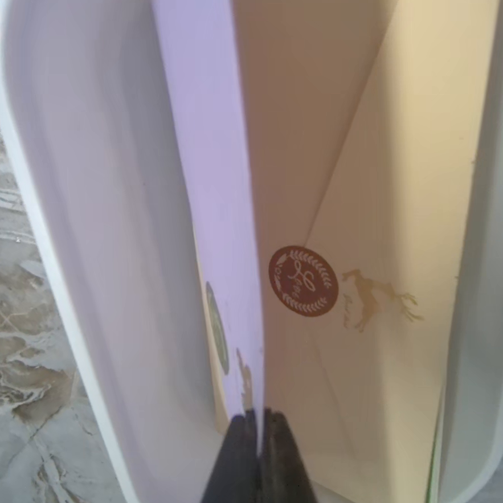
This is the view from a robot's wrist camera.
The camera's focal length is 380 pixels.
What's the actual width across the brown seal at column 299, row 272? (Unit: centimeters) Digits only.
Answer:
2.8
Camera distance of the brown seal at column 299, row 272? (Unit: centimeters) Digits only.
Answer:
14.2
